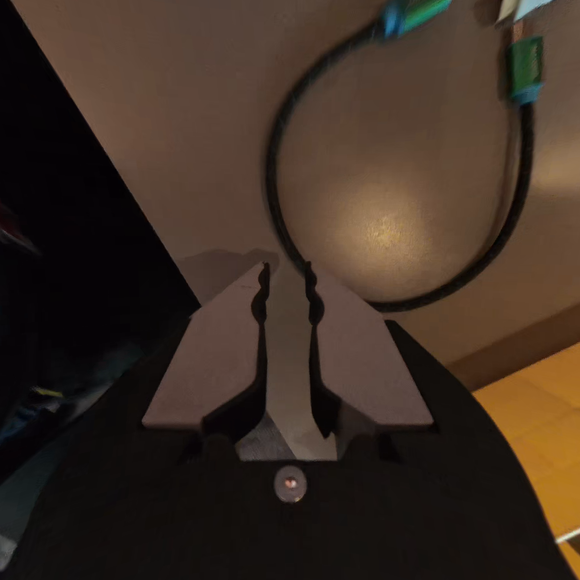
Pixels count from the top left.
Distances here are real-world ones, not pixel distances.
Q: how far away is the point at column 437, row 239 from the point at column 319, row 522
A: 19.3 centimeters.
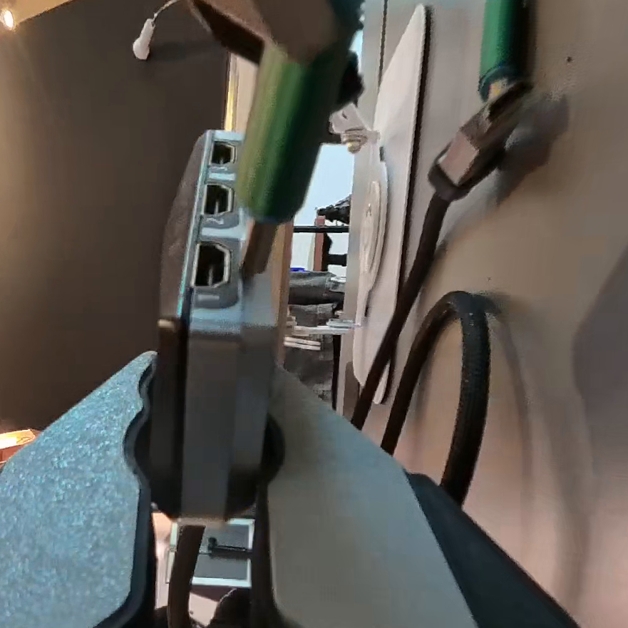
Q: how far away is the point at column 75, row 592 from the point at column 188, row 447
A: 2.7 centimeters.
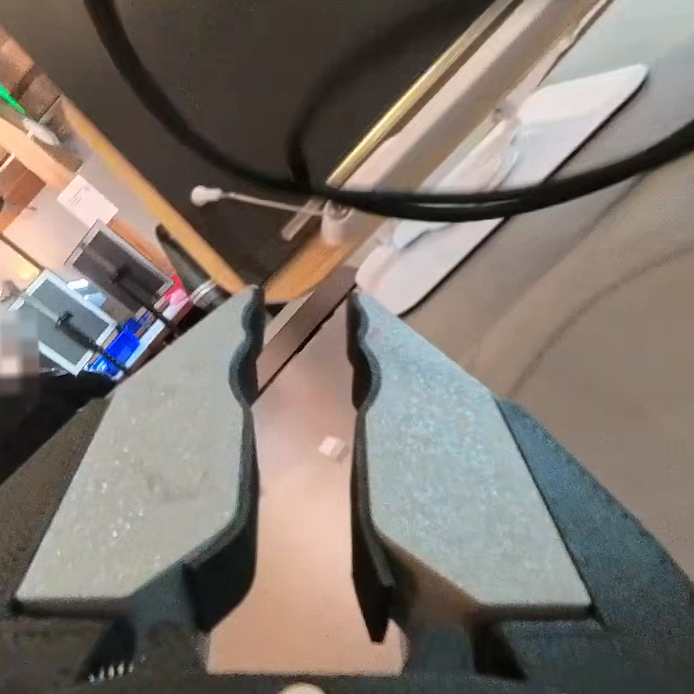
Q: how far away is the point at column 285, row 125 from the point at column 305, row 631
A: 25.9 centimeters.
